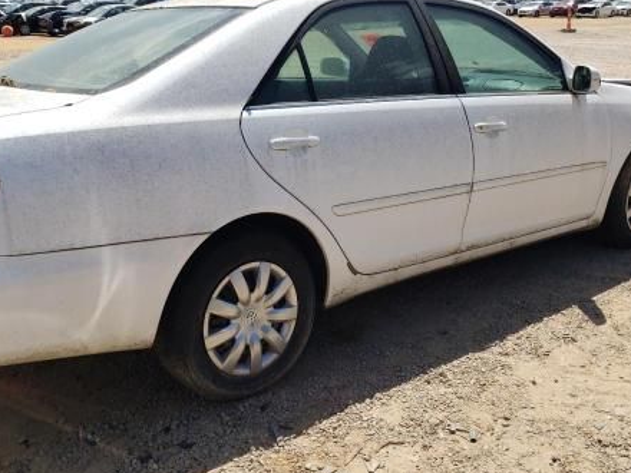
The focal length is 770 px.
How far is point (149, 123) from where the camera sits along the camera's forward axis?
104 inches

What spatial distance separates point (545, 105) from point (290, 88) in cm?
166

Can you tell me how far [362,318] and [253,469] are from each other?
55.0 inches

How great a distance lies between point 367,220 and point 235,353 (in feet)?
2.62

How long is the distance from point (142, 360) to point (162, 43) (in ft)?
4.65

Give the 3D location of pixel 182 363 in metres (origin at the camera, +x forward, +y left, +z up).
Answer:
(2.89, 0.50, -0.48)

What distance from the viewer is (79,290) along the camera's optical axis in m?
2.54

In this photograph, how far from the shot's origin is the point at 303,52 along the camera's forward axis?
3.16 metres

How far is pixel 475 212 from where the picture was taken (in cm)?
377

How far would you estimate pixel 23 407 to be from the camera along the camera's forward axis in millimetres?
3040

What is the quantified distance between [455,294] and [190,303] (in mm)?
1932

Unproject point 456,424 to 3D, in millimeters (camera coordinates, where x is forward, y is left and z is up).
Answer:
(3042, -538, -720)

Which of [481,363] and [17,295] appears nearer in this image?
[17,295]

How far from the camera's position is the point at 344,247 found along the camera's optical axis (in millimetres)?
3252

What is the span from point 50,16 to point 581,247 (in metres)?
35.7

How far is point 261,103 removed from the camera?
2957 mm

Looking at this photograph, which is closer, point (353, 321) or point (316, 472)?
point (316, 472)

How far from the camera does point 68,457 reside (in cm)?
274

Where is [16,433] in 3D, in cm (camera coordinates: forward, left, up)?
(287, 112, -74)

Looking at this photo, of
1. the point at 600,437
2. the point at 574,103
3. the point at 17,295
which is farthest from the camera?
the point at 574,103

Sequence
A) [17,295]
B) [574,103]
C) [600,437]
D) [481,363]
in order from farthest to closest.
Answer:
1. [574,103]
2. [481,363]
3. [600,437]
4. [17,295]

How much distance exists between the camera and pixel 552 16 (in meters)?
57.5

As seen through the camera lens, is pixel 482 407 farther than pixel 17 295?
Yes
